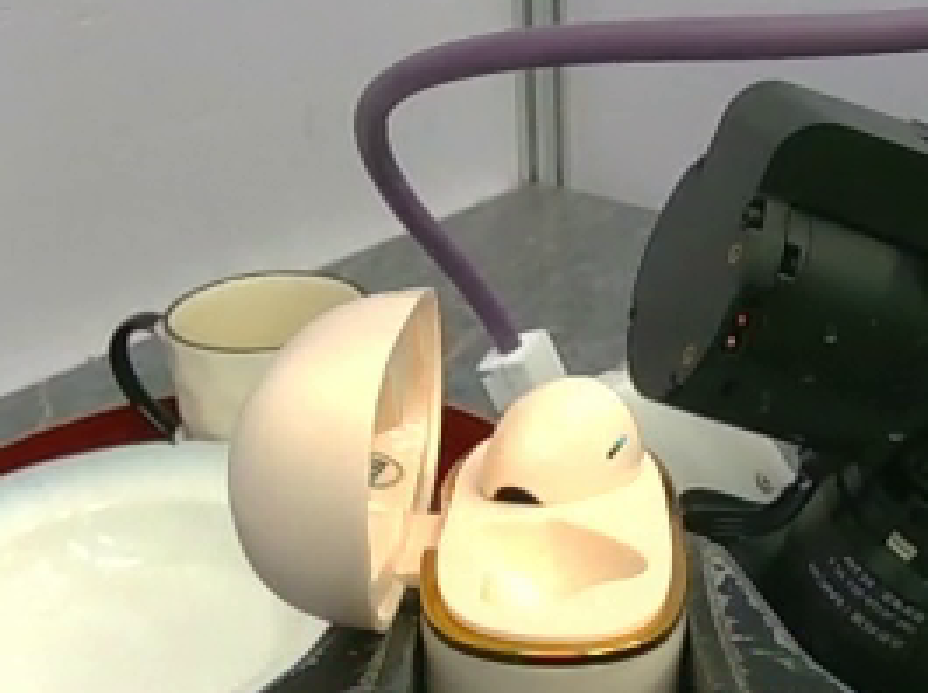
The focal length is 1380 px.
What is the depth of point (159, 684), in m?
0.485
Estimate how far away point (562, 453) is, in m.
0.129
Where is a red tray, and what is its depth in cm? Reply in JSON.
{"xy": [113, 428], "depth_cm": 63.8}
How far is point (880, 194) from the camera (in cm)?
26.8
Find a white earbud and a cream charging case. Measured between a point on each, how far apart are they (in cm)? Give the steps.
White earbud: pixel (565, 446), depth ≈ 12.9 cm
Cream charging case: pixel (548, 596), depth ≈ 11.2 cm
Offset in the image plane ≈ 1.2 cm
Depth offset = 12.9 − 11.2 = 1.7 cm
Straight-line distance = √(offset in the image plane² + depth offset²) = √(1.2² + 1.7²) = 2.1 cm
